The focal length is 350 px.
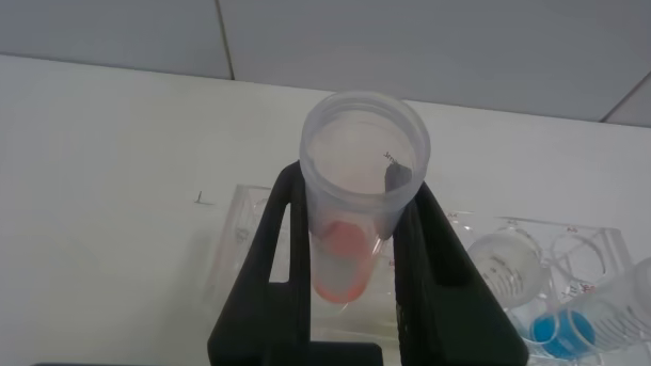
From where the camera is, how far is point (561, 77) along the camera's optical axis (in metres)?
0.332

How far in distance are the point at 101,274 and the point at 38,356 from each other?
0.195ft

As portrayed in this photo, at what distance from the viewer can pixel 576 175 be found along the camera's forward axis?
1.076 ft

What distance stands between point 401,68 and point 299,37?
0.340 feet

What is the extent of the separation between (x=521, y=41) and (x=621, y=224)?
7.14 inches

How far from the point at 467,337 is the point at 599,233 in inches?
11.97

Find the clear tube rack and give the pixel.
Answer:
[242,235]

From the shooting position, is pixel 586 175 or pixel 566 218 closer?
pixel 566 218

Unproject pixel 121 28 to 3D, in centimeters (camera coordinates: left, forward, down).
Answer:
(20.0, 33.7, -15.2)

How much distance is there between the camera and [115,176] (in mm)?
299

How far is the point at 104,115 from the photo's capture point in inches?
13.29

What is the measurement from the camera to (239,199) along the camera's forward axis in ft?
0.961

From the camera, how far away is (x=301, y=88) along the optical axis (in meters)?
0.373

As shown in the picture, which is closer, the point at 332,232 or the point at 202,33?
the point at 332,232

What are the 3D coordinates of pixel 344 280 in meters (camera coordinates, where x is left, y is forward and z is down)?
(-0.007, 0.135, 0.038)

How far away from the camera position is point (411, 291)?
87 mm

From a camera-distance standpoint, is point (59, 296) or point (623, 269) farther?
point (623, 269)

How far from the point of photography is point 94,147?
0.315 metres
